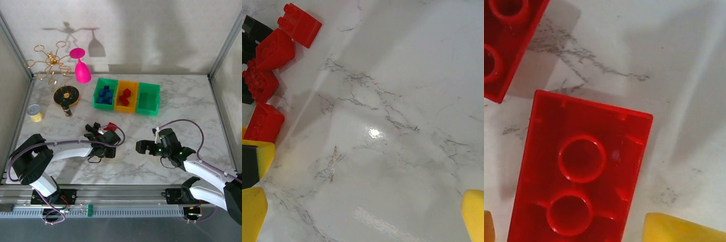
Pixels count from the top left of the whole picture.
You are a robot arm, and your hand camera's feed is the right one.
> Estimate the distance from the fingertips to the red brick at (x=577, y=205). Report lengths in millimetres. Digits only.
24
